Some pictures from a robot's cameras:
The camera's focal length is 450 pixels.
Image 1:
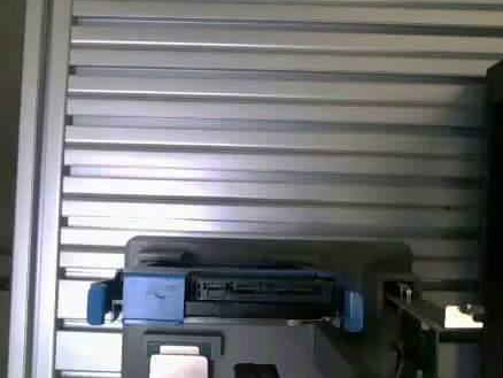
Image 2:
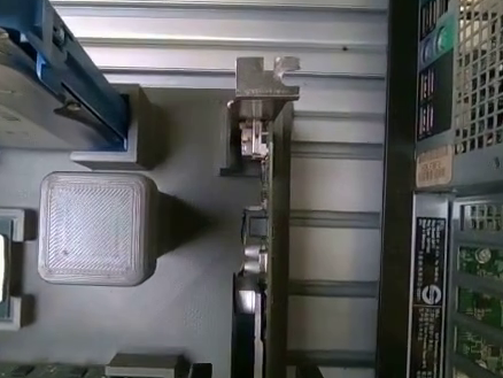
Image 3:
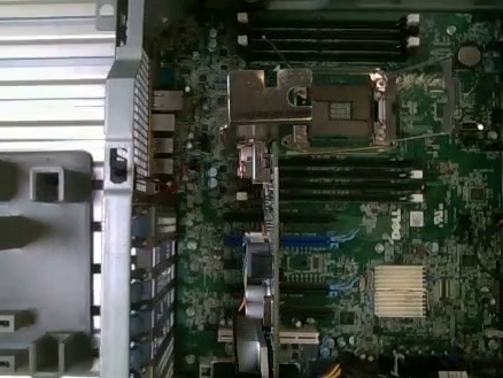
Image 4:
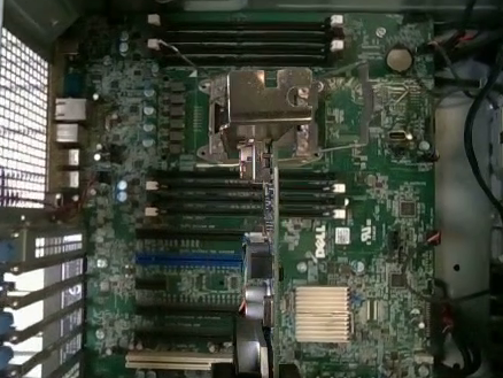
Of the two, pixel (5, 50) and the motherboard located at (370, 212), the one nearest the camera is pixel (5, 50).
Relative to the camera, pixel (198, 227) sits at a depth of 37.0 centimeters.
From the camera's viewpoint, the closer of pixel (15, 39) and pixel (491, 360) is pixel (15, 39).
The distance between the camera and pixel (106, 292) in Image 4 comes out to 36.5 centimeters.
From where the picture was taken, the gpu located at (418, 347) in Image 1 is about 28.8 centimeters away.
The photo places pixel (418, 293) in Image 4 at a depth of 37.2 centimeters.
